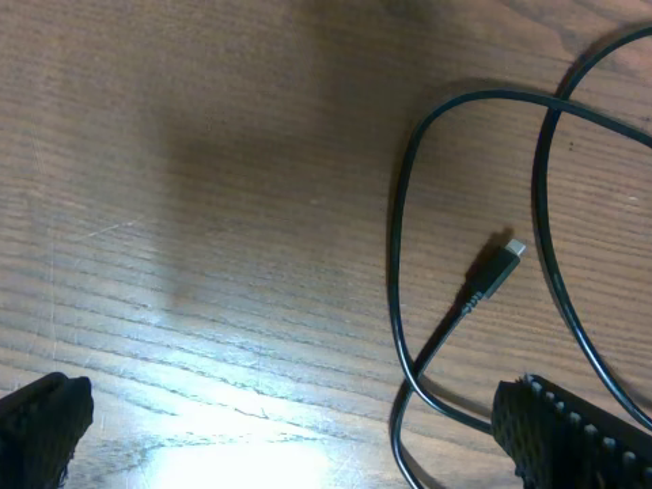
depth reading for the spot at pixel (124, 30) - 16.7 cm
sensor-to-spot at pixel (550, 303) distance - 20.1 cm
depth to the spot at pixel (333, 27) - 18.0 cm
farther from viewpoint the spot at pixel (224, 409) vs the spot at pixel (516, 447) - the spot at pixel (224, 409)
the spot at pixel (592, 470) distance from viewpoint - 7.4 cm
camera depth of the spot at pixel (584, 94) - 20.0 cm
